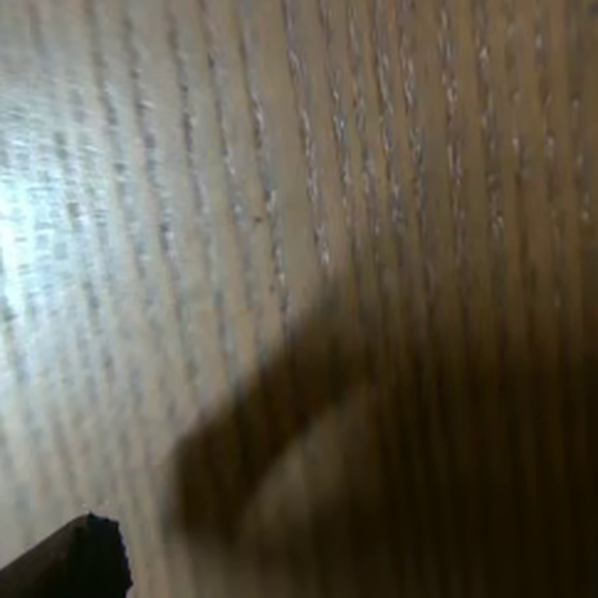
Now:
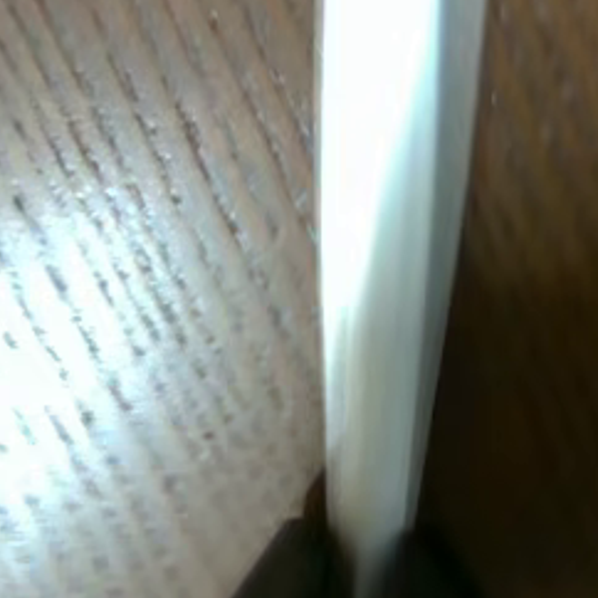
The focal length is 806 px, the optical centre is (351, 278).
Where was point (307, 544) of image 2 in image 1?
on the gripper
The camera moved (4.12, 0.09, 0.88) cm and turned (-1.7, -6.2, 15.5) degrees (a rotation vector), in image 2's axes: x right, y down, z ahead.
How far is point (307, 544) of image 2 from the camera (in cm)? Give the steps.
Same point in image 1: it moves with the camera, so can't triangulate
Depth by eye ≈ 8.4 cm
